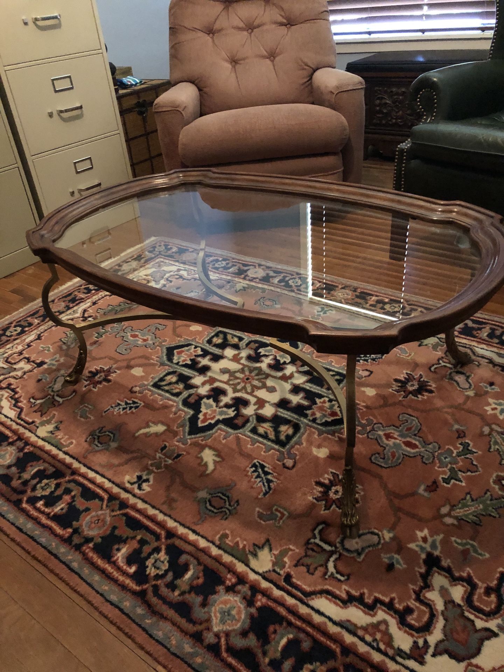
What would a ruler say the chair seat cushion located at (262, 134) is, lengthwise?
0.48 meters

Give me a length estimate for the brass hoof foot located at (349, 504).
0.12 meters

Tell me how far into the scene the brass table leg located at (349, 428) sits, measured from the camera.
1.21 meters

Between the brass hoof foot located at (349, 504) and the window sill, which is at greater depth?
the window sill

